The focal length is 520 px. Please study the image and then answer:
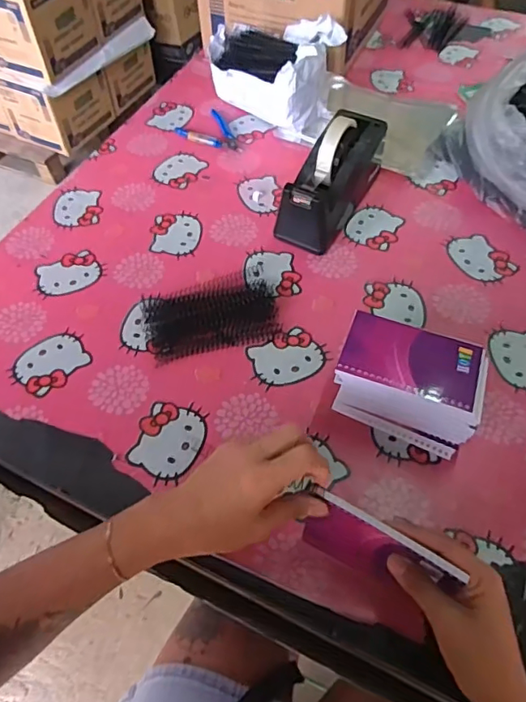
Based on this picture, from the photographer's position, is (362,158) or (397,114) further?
(397,114)

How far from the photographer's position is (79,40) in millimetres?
1928

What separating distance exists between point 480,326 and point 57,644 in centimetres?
125.4

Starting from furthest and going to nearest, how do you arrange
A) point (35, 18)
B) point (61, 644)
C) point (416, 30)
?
point (35, 18) → point (61, 644) → point (416, 30)

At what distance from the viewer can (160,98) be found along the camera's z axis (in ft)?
3.064

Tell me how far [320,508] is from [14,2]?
1.969 meters

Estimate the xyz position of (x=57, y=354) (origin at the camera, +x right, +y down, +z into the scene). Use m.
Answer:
(-0.247, 0.003, 0.624)

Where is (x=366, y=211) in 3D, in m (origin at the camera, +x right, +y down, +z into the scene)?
(0.151, -0.204, 0.748)

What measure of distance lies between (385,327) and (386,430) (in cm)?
11.4

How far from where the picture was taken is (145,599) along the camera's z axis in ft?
4.365

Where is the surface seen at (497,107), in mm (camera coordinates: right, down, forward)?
(320, -333, 692)

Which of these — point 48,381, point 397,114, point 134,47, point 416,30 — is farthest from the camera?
point 134,47

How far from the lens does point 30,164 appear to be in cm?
227.4

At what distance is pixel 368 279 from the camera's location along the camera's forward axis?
2.226ft

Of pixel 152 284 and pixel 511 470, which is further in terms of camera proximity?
pixel 152 284

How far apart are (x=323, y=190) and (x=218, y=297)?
0.198 m

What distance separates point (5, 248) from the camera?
0.722 metres

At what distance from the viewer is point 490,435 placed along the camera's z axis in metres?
0.558

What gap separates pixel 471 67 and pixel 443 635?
3.197ft

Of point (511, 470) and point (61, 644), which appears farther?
point (61, 644)

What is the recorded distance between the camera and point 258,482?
1.320 feet

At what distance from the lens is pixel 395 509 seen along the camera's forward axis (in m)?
0.515

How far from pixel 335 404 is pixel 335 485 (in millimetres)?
88
